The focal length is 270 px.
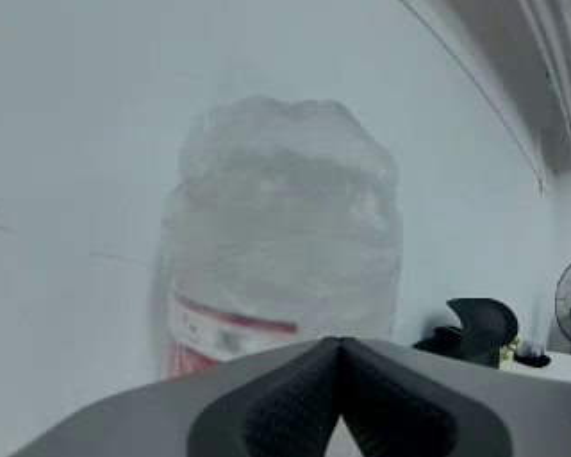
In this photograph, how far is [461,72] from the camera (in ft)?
3.011

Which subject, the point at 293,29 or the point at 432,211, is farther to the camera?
the point at 432,211

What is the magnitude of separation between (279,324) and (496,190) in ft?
4.553

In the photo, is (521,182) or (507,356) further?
(521,182)

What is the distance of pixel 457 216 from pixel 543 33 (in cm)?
147.3

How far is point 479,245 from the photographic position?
3.053 ft

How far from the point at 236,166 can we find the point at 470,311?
741 mm

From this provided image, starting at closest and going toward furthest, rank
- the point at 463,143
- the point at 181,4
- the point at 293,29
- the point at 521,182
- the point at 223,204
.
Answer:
1. the point at 223,204
2. the point at 181,4
3. the point at 293,29
4. the point at 463,143
5. the point at 521,182

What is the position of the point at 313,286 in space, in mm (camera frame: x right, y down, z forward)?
(21, 45, 205)

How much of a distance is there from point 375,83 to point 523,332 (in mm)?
2028

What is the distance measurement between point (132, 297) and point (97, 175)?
0.560ft

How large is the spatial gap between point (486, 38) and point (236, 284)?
208.0 centimetres

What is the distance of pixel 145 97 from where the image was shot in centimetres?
36.5

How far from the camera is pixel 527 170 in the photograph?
1.510 meters

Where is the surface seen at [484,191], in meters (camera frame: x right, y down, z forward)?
(0.870, -0.153, 0.977)

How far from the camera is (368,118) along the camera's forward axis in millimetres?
597

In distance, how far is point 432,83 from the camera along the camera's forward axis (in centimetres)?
76.9

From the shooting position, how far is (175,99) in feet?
1.268

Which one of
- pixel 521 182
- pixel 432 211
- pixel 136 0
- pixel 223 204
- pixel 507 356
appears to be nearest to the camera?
pixel 223 204

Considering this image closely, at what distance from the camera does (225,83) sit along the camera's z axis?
1.396 ft

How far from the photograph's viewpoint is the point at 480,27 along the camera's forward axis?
1153 millimetres

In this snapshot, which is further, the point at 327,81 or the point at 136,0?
the point at 327,81

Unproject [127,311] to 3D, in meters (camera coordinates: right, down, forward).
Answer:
(-0.221, 0.116, 0.355)
